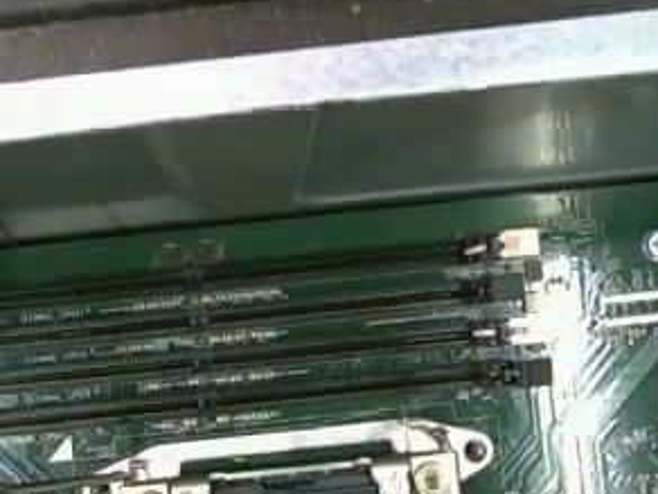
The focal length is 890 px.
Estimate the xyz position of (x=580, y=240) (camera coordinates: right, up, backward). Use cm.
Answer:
(6.3, 0.1, -23.2)

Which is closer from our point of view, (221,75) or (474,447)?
(221,75)

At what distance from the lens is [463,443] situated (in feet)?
0.734

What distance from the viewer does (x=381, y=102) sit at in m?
0.082

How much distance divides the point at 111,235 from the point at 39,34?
0.144 meters

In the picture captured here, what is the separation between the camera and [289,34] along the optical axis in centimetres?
8.0

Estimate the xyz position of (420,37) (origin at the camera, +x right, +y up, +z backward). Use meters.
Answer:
(0.008, 0.018, -0.081)

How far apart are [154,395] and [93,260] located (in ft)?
0.123

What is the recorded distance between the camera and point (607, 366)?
23.0 cm

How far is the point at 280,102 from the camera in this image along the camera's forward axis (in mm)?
79

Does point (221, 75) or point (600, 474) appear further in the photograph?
point (600, 474)

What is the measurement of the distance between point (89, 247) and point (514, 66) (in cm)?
16.0

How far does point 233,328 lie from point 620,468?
0.104m

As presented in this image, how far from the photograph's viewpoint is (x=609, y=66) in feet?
0.270

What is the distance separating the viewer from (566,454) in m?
0.227

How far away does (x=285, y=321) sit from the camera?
0.223m

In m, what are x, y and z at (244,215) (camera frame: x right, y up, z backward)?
(-0.021, 0.008, -0.220)

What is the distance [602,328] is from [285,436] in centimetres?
8.5

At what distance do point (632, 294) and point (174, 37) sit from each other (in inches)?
7.10

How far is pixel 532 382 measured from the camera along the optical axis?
0.698 feet
